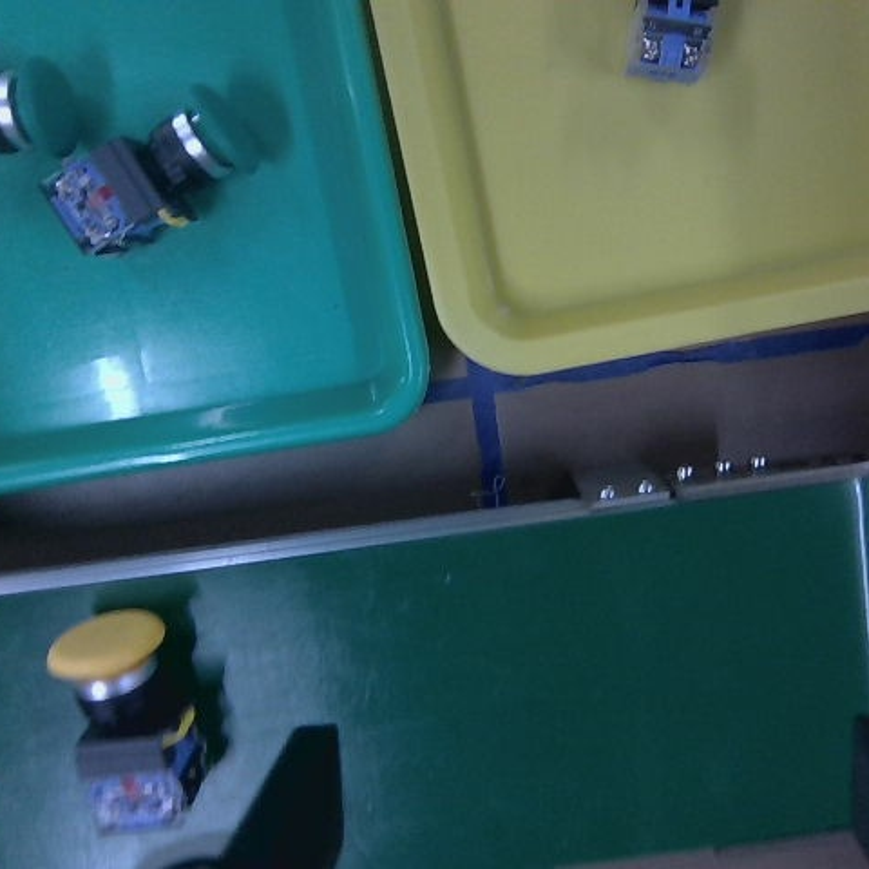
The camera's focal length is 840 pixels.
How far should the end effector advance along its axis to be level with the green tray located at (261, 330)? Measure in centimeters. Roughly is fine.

~22 cm

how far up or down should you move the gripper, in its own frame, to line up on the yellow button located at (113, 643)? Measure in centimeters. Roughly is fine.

Down 4 cm

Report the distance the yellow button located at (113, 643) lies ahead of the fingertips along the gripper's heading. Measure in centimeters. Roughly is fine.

~15 cm

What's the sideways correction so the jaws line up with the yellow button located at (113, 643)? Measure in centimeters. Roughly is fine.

Left 17 cm

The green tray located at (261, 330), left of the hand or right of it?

Left

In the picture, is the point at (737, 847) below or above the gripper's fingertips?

Below

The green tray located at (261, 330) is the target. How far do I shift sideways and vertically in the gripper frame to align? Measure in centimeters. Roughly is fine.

Left 13 cm, up 8 cm

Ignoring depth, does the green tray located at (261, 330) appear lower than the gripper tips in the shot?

No

